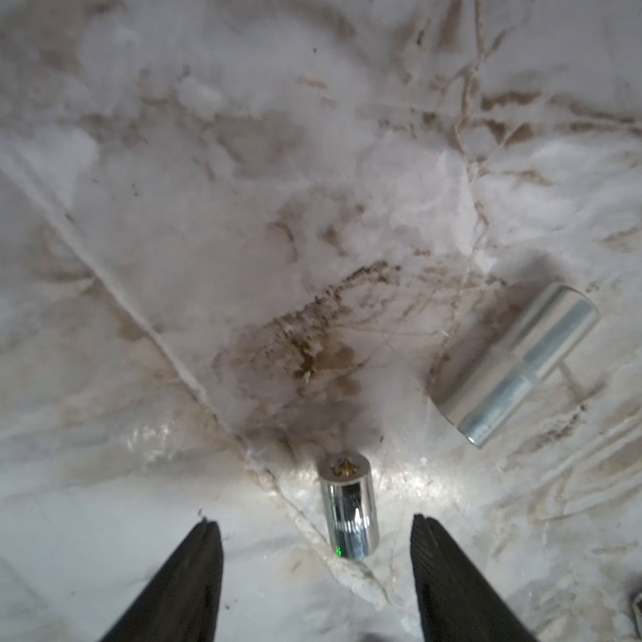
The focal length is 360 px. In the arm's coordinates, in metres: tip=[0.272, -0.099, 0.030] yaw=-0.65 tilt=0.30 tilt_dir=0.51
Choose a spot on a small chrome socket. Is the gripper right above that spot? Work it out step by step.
Small chrome socket: pixel (348, 511)
Spot straight below the gripper: (310, 487)
Error right in the picture ~ 0.009 m
Error up in the picture ~ 0.001 m
Picture right, in the arm's axes = (cos(yaw), sin(yaw)) = (cos(-0.65), sin(-0.65)) = (0.796, -0.605)
Picture up, in the arm's axes = (-sin(yaw), cos(yaw)) = (0.605, 0.796)
Move = error right * picture right + error up * picture up = 0.009 * (0.796, -0.605) + 0.001 * (0.605, 0.796) = (0.008, -0.005) m
Goal = tip + move = (0.272, -0.099) + (0.008, -0.005) = (0.280, -0.104) m
Length of the move = sqrt(0.008**2 + (-0.005)**2) = 0.009 m
Lined up (within 0.02 m)? 0.009 < 0.02, so yes
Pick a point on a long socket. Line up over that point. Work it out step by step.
Long socket: pixel (516, 364)
Spot straight below the gripper: (310, 487)
Error right in the picture ~ 0.056 m
Error up in the picture ~ 0.040 m
Picture right, in the arm's axes = (cos(yaw), sin(yaw)) = (cos(-0.65), sin(-0.65)) = (0.796, -0.605)
Picture up, in the arm's axes = (-sin(yaw), cos(yaw)) = (0.605, 0.796)
Move = error right * picture right + error up * picture up = 0.056 * (0.796, -0.605) + 0.040 * (0.605, 0.796) = (0.069, -0.002) m
Goal = tip + move = (0.272, -0.099) + (0.069, -0.002) = (0.341, -0.101) m
Length of the move = sqrt(0.069**2 + (-0.002)**2) = 0.069 m
Lined up before moving (within 0.02 m)? 0.069 >= 0.02, so no
